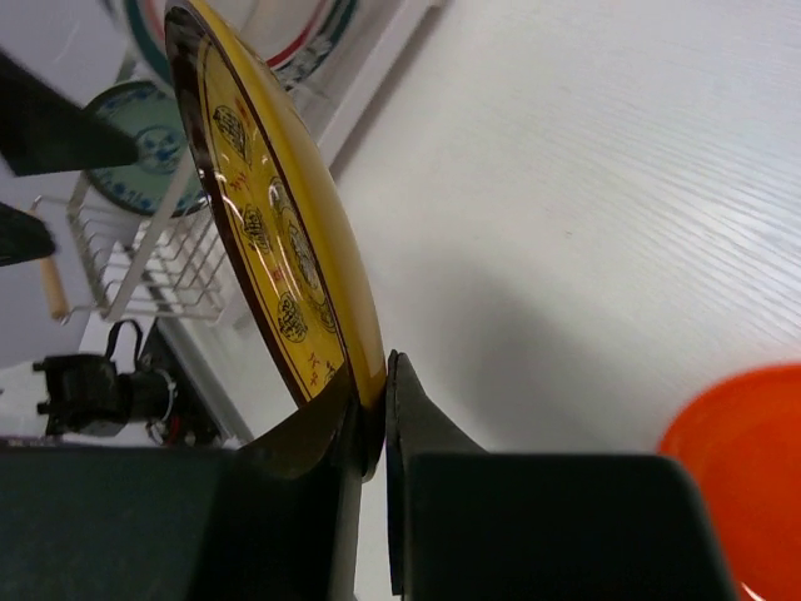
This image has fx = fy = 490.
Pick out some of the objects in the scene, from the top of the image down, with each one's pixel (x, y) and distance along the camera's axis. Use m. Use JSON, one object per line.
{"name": "white dish rack", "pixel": [163, 264], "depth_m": 0.657}
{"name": "red plate", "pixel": [740, 440], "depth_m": 0.250}

